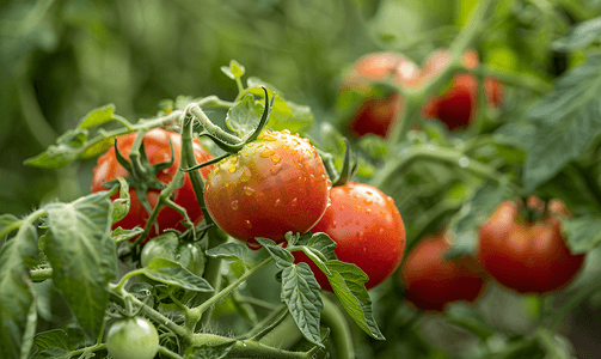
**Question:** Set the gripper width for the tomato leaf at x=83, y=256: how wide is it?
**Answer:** 3.1 centimetres

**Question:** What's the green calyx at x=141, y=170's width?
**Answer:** 4.3 centimetres

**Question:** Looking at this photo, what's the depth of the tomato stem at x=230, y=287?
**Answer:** 41.9 centimetres

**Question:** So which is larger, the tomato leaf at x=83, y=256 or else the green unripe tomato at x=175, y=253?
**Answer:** the tomato leaf

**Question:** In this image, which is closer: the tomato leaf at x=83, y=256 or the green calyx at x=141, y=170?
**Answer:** the tomato leaf

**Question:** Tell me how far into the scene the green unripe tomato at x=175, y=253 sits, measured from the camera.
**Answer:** 45.1 centimetres

